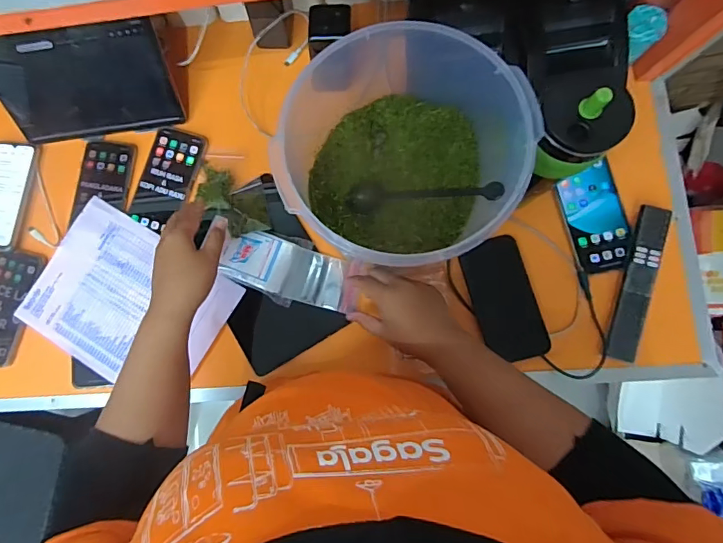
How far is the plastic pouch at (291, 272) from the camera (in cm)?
65.3
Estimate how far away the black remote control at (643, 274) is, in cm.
60.8
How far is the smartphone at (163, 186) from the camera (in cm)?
69.5
